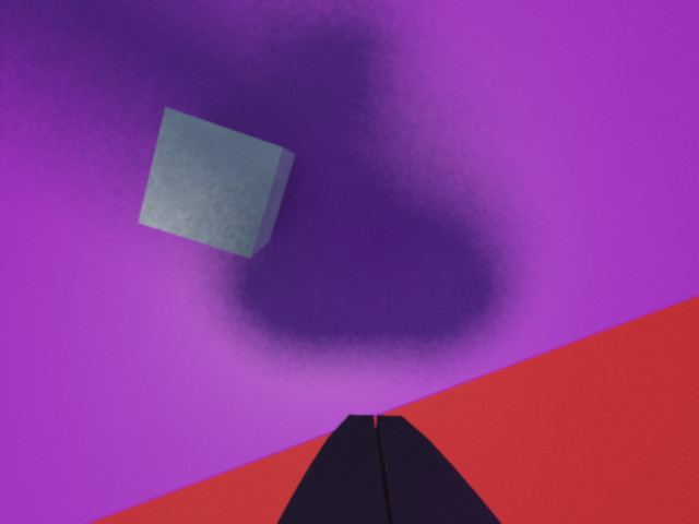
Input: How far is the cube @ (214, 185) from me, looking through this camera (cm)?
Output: About 11.9 cm.
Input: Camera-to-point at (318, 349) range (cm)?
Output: About 16.7 cm.
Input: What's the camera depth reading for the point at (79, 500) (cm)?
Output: About 17.9 cm.
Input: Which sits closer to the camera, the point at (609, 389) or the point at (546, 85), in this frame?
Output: The point at (546, 85).
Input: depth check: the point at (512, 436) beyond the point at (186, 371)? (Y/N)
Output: Y.
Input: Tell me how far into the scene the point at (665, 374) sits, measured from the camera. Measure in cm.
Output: About 120.8 cm.
